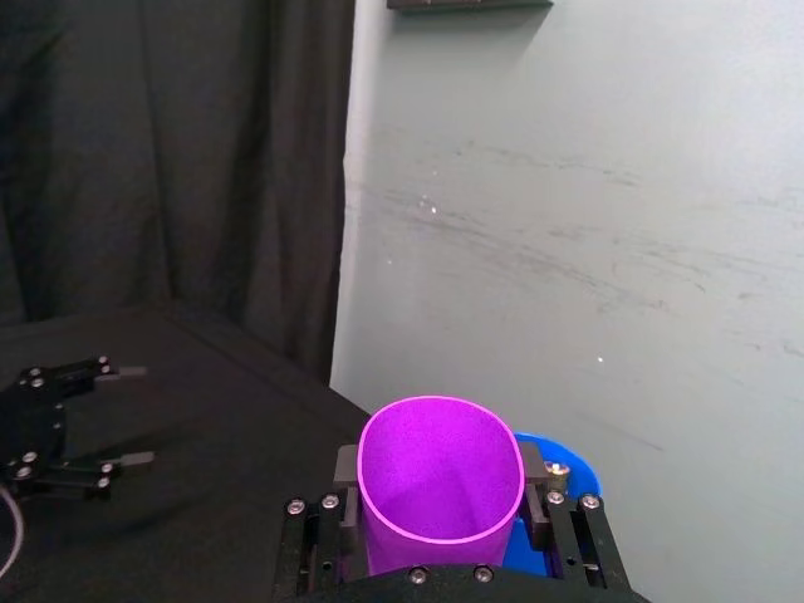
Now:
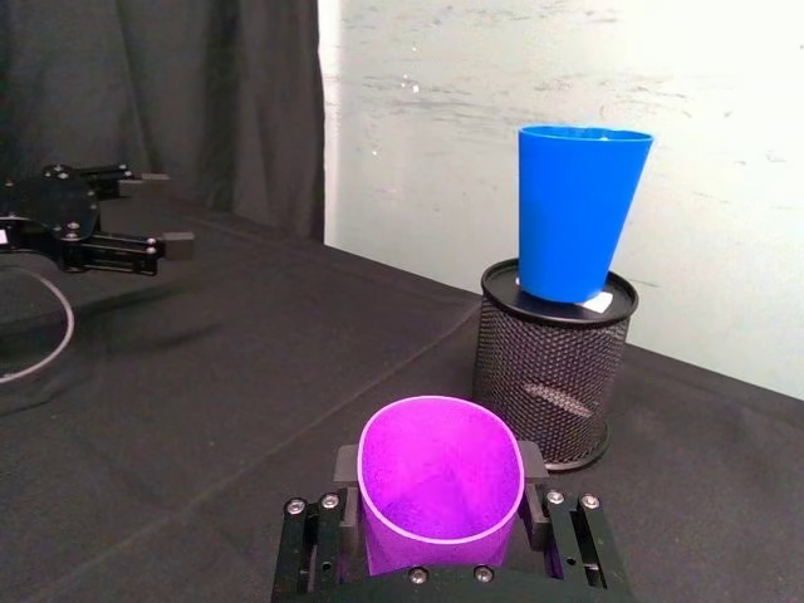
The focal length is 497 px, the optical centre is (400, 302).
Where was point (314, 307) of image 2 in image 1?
[287, 482]
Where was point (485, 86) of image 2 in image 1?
[500, 221]
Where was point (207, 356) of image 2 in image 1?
[162, 555]
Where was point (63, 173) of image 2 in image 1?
[38, 379]
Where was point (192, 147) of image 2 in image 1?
[211, 250]
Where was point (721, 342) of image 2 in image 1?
[729, 524]
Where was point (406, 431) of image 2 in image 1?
moved
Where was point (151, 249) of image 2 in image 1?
[103, 480]
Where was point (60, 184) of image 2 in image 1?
[32, 395]
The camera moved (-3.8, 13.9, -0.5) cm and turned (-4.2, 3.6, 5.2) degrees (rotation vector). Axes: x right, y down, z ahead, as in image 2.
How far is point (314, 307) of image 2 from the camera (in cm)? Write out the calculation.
Same point in image 1: (287, 482)
Lens distortion: small
With the camera's turn undone = (287, 482) rotated by (4.2, -3.6, -5.2) degrees = (272, 455)
Parallax in y = 455 - 307 = 148 px
Pixels from centre = 455 - 302 = 153 px
Depth = (focal length · move down - pixels from centre · move ahead) / parallax = (497 · 13.9 - 153 · (-0.5)) / 148 = (6908.3 - (-76.5)) / 148 = 6984.8 / 148 = 47.2 cm
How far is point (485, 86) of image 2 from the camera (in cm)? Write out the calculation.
Same point in image 1: (500, 221)
Lens distortion: small
With the camera's turn undone = (500, 221) rotated by (4.2, -3.6, -5.2) degrees = (460, 177)
Parallax in y = 177 - 86 = 91 px
Pixels from centre = 177 - 302 = -125 px
Depth = (focal length · move down - pixels from centre · move ahead) / parallax = (497 · 13.9 - (-125) · (-0.5)) / 91 = (6908.3 - 62.5) / 91 = 6845.8 / 91 = 75.2 cm
